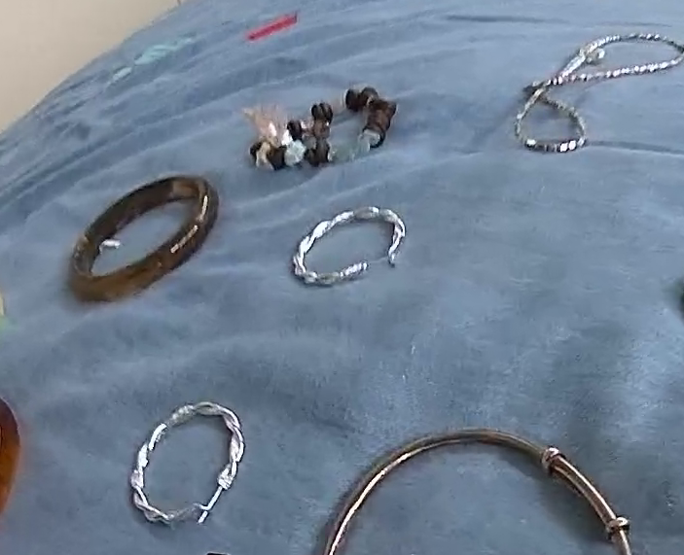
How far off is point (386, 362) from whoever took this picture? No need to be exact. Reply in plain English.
From the viewpoint of this photo, point (386, 362) is 6 inches away.
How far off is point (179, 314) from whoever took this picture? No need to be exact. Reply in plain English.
From the viewpoint of this photo, point (179, 314) is 8 inches away.
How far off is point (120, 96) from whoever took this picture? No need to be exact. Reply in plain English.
From the viewpoint of this photo, point (120, 96) is 19 inches away.
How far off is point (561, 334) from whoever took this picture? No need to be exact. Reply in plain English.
From the viewpoint of this photo, point (561, 334) is 6 inches away.
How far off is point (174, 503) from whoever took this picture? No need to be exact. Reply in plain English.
From the viewpoint of this photo, point (174, 503) is 6 inches away.
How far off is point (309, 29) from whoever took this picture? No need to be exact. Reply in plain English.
From the viewpoint of this photo, point (309, 29) is 17 inches away.
